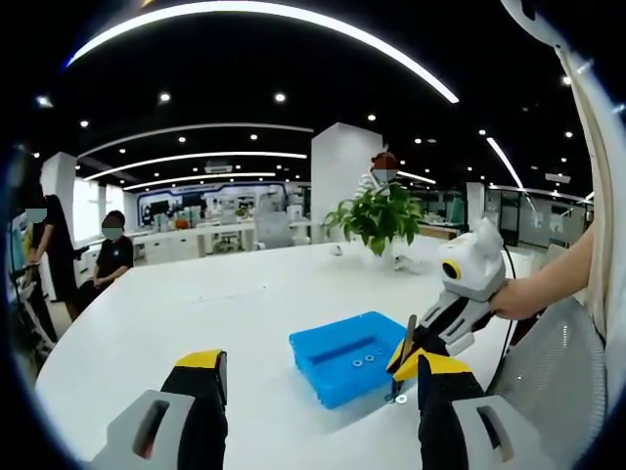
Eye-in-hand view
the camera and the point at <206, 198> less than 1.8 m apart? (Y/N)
N
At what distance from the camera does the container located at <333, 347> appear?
around 0.32 m
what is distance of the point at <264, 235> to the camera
around 2.14 m
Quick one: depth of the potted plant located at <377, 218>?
around 0.68 m
